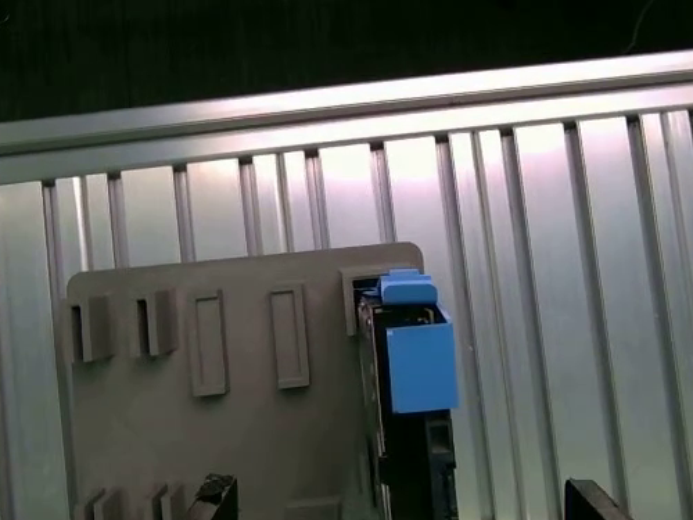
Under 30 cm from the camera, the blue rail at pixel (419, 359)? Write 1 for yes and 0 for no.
1

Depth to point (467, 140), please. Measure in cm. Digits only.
32.9

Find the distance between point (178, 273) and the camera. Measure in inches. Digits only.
12.6

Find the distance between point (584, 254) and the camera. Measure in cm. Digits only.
32.6

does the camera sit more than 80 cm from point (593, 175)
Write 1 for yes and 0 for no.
0

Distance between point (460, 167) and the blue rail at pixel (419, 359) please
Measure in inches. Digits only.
7.4

